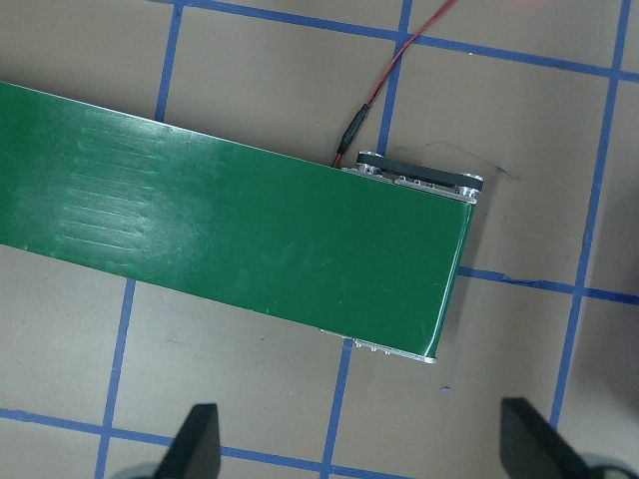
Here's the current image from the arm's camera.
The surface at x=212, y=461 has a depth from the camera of 13.6 centimeters.
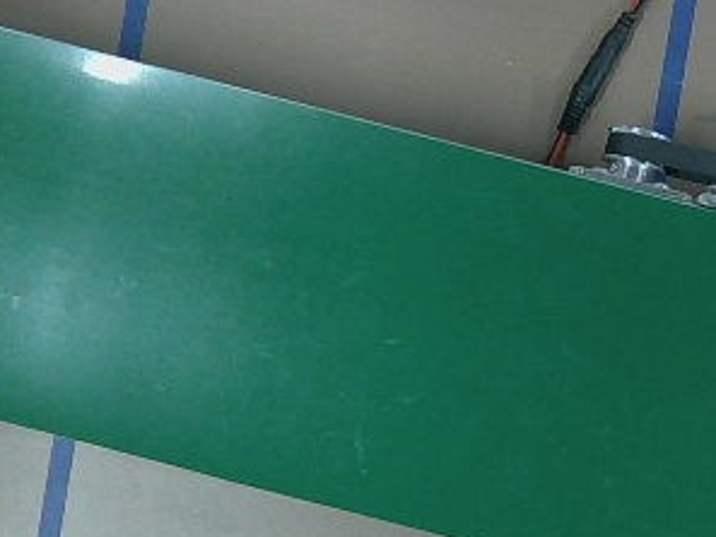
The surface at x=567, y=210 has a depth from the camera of 43.4 centimeters.
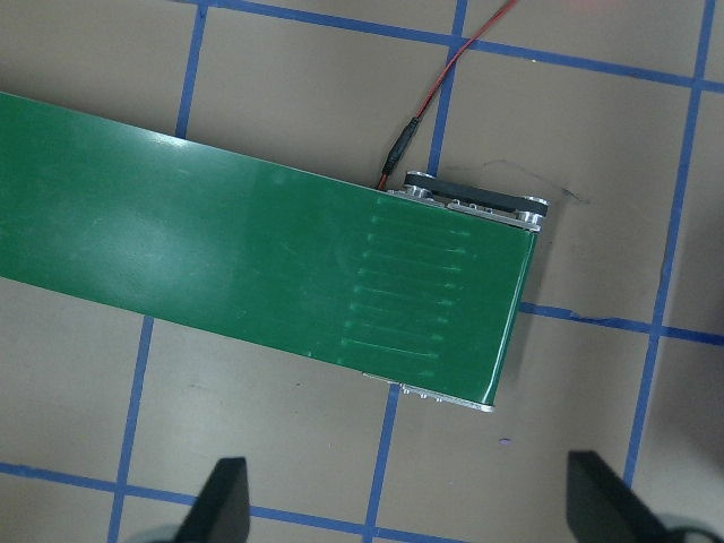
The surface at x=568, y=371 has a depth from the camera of 50.7 centimeters.
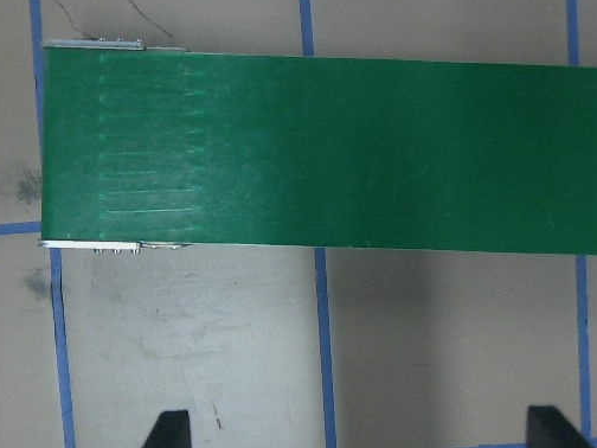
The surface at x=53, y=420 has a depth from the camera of 51.3 centimeters.
